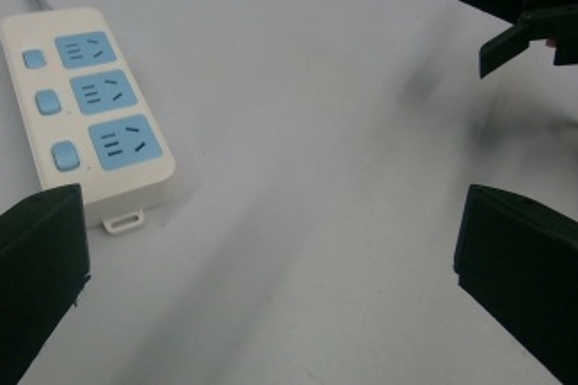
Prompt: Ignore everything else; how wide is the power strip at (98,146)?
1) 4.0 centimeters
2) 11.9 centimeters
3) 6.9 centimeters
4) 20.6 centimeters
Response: 3

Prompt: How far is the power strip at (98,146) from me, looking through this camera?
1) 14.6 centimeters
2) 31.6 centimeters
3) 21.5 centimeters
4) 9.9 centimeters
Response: 3

